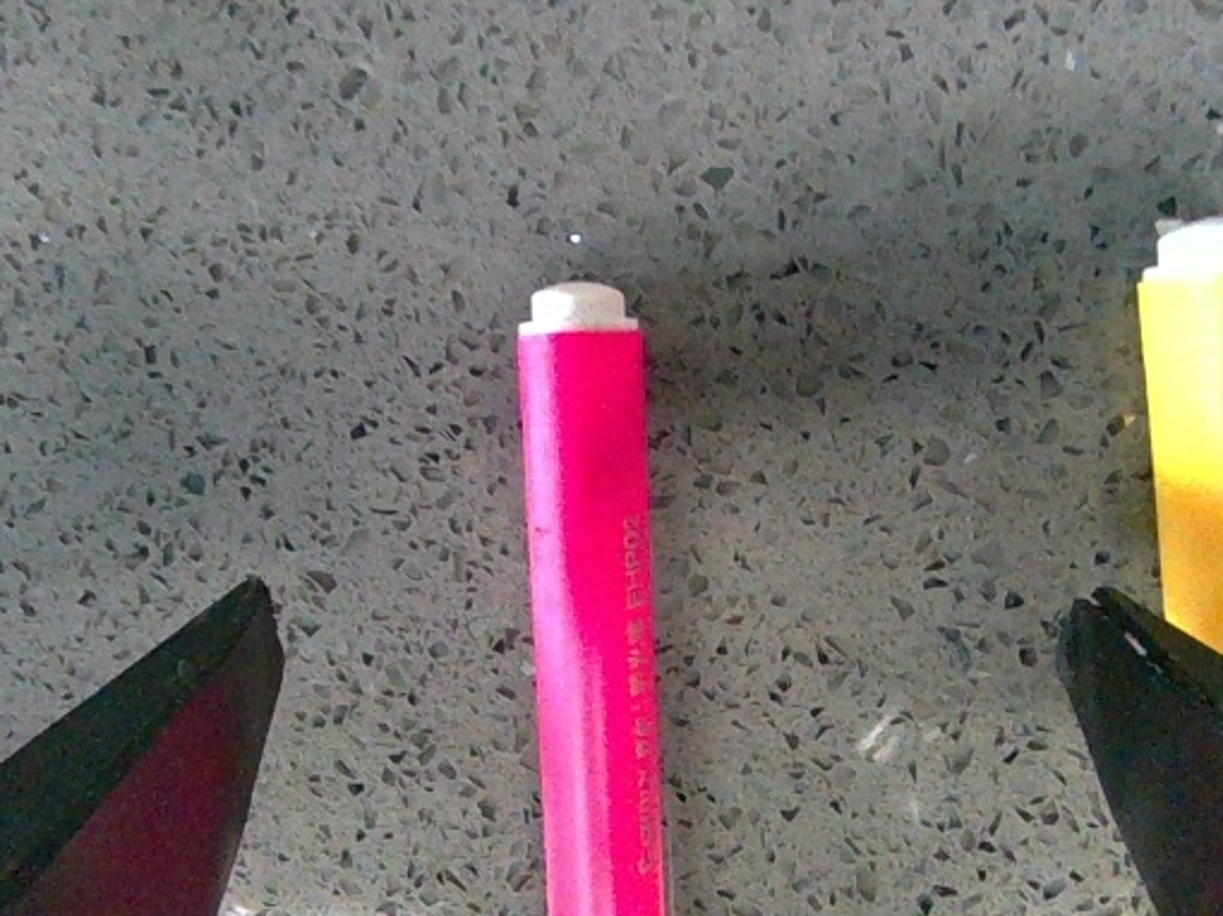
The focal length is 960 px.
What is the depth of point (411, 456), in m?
0.130
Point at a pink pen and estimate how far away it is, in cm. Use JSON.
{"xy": [581, 341], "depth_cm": 11.4}
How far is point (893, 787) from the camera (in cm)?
12.2
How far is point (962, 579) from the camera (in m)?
0.119
